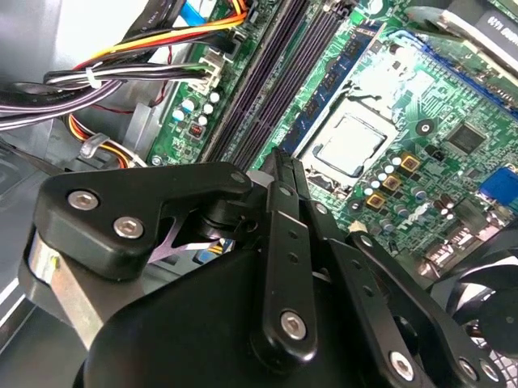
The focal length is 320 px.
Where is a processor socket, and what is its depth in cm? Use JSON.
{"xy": [350, 145], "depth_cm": 21.9}
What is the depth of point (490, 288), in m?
0.192
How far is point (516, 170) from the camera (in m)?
0.226
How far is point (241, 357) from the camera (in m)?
0.061
